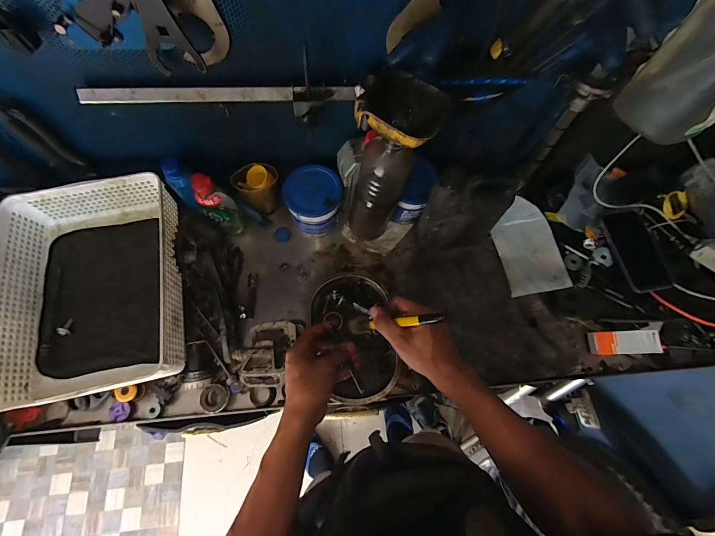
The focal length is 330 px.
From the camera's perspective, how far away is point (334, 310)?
0.602 m

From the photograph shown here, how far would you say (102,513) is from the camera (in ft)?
3.802

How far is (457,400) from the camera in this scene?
0.414 meters

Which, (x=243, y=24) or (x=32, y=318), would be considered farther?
(x=32, y=318)

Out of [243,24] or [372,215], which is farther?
[372,215]

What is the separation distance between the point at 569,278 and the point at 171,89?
2.227 ft

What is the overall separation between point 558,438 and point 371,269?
2.511 ft

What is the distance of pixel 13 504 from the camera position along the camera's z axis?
114.1 cm

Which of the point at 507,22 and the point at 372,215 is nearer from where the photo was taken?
the point at 507,22

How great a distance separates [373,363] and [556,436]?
2.390 feet

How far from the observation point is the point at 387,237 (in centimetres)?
66.8

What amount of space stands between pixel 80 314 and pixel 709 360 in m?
1.090

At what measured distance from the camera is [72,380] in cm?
49.7

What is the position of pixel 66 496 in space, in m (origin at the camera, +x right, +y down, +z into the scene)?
(-1.047, 0.821, 1.178)

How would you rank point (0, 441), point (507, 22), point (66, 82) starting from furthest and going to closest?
point (0, 441)
point (66, 82)
point (507, 22)

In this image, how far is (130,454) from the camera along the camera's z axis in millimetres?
1222

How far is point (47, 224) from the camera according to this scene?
0.569 metres

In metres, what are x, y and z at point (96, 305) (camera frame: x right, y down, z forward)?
(-0.433, 0.062, 0.542)

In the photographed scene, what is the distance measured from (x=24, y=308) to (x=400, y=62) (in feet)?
2.171

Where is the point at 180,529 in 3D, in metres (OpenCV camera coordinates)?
(-0.624, 0.921, 1.160)

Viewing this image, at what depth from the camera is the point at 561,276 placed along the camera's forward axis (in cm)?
58.6

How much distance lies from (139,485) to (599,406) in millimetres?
1589

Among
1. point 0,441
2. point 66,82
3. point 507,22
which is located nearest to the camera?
point 507,22
